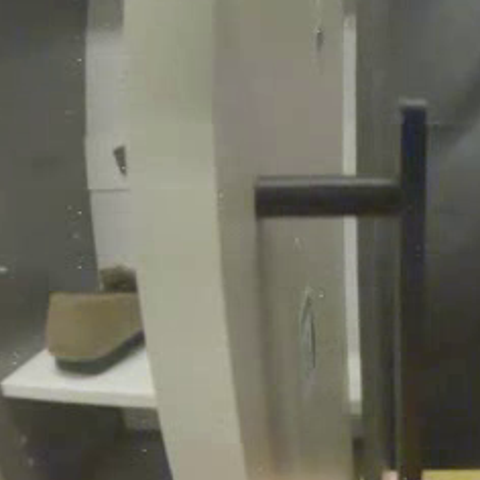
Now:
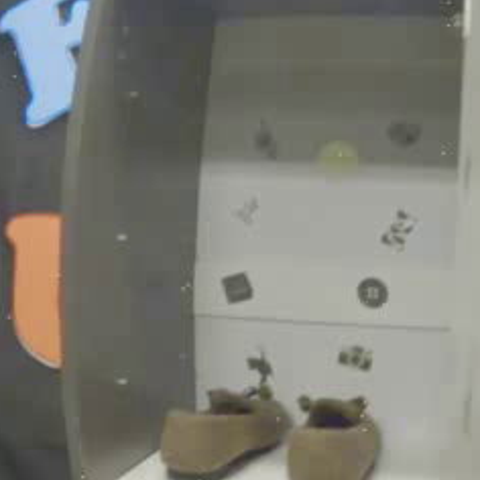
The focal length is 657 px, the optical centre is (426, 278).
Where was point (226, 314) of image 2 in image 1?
[119, 187]
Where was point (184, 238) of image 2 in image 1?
[71, 113]
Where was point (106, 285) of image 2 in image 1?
out of view
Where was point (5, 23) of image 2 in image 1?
out of view
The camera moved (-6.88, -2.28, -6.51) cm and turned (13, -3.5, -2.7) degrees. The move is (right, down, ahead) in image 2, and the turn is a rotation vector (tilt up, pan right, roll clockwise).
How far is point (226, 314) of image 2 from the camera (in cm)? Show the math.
Same point in image 1: (119, 187)
Lens distortion: too large to triangulate
Estimated depth ~ 81.4 cm
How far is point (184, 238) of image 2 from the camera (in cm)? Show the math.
Same point in image 1: (71, 113)
Lens distortion: too large to triangulate
Estimated depth ~ 77.7 cm
